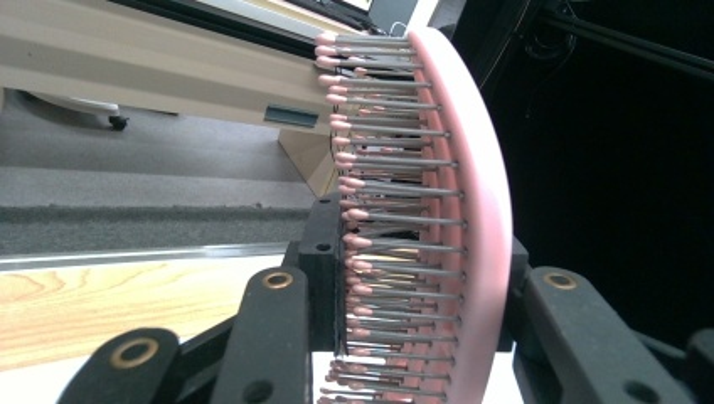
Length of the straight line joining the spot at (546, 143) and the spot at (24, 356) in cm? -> 135 centimeters
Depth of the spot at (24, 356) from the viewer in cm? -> 22 centimeters
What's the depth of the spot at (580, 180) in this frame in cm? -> 114 centimeters
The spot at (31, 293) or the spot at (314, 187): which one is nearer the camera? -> The spot at (31, 293)
